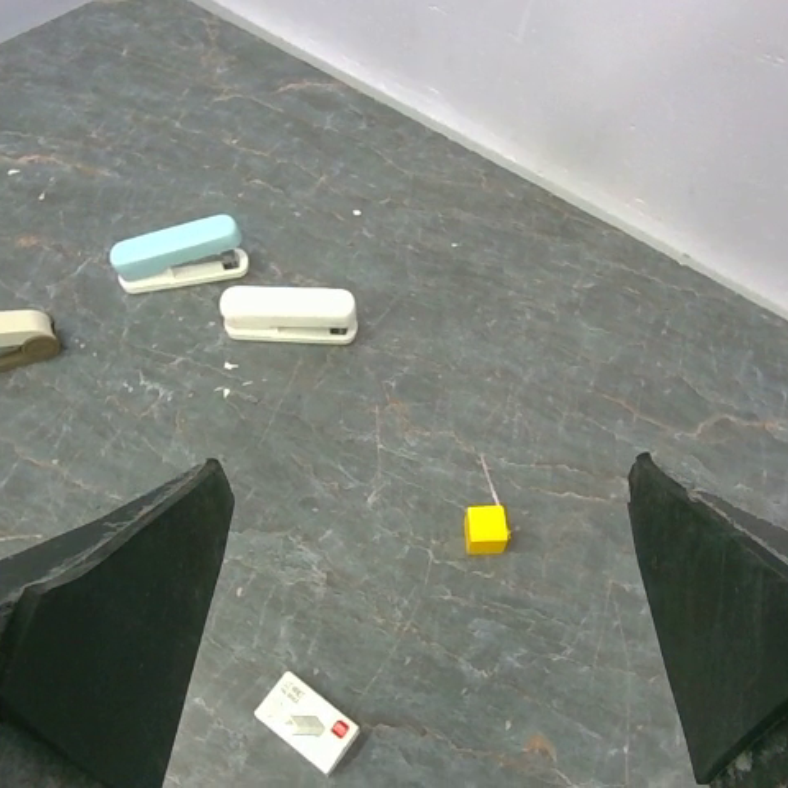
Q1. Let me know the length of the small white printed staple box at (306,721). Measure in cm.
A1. 5.5cm

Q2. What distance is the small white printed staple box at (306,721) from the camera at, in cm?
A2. 41.0cm

